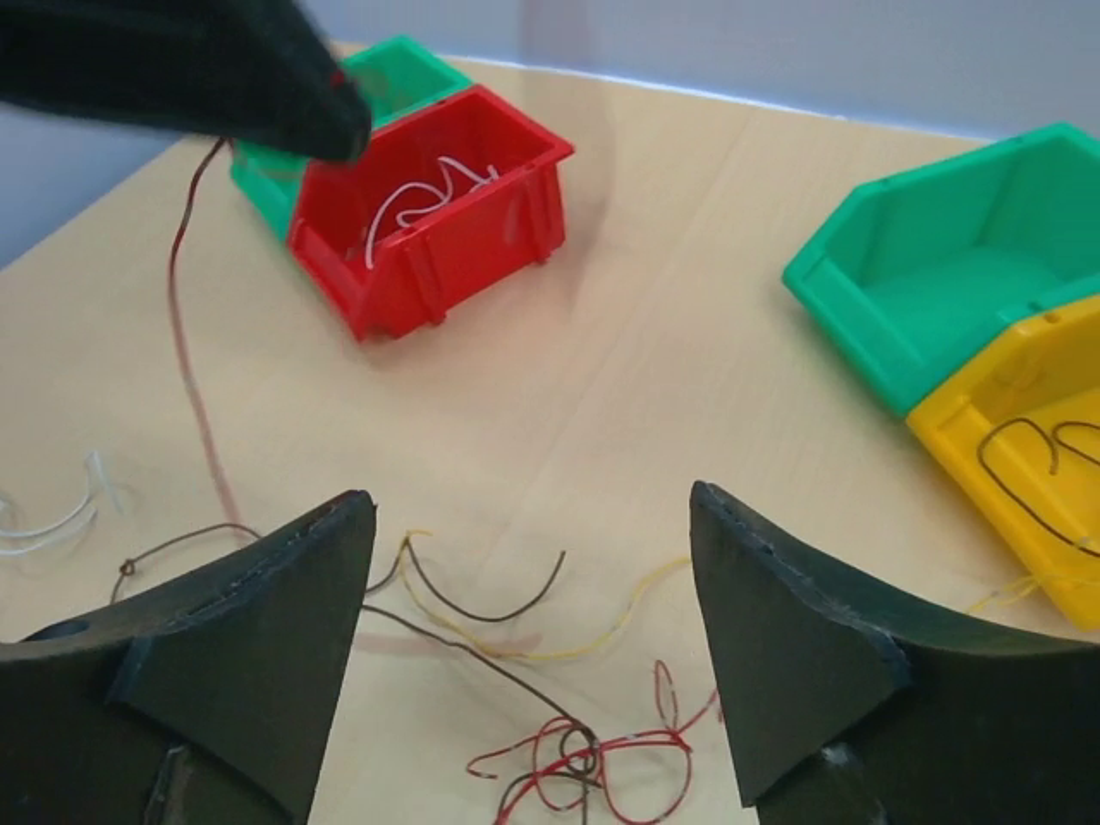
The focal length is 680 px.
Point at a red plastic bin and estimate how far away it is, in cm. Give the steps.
Position in the image: (502, 224)
Endpoints: (311, 275), (570, 146)
Span in the image = sqrt((570 - 311)^2 + (275 - 146)^2) = 289 px
True span ≈ 19.2 cm
Depth = focal length * true span / span in the image = 680 * 19.2 / 289 = 45.2 cm
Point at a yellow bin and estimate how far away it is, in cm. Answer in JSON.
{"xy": [975, 430], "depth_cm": 32.1}
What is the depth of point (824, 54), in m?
0.545
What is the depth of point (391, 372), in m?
0.440
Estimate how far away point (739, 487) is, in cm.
36.5
